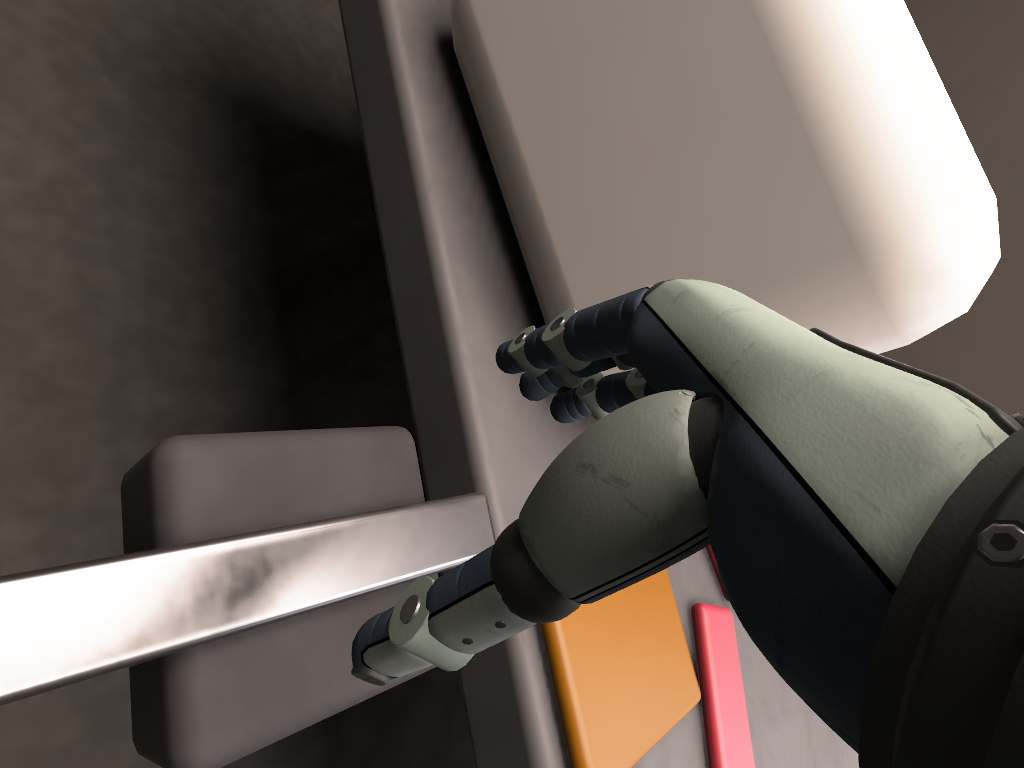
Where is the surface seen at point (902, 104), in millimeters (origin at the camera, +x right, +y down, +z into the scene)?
(165, -118, 225)

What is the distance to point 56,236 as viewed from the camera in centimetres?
81.0

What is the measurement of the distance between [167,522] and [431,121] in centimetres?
31.1

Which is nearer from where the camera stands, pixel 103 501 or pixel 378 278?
pixel 103 501

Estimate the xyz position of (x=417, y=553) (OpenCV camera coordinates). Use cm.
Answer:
(-3.3, 5.9, 18.6)

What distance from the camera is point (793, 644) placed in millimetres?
60

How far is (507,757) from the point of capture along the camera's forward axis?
0.909 feet

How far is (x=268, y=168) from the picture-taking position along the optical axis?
1.12m

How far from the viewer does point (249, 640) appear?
14.6 centimetres

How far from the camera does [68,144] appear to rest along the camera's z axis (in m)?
0.86

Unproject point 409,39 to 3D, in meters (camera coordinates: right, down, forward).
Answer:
(-0.072, -0.243, 0.375)

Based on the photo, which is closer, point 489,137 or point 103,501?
point 489,137

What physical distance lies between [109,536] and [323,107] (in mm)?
1038

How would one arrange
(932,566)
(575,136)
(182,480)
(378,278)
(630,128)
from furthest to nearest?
(378,278) > (575,136) > (630,128) > (182,480) > (932,566)

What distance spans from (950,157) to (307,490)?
0.28 meters

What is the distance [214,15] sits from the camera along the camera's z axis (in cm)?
114.3

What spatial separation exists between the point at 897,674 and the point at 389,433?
174mm

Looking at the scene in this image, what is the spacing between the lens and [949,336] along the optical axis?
1847 millimetres

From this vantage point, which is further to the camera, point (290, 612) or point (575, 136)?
point (575, 136)

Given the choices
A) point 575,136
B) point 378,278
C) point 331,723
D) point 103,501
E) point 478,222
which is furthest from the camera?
point 378,278

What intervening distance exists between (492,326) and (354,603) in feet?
0.67

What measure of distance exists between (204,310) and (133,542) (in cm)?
90.0

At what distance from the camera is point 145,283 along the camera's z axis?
2.880 feet
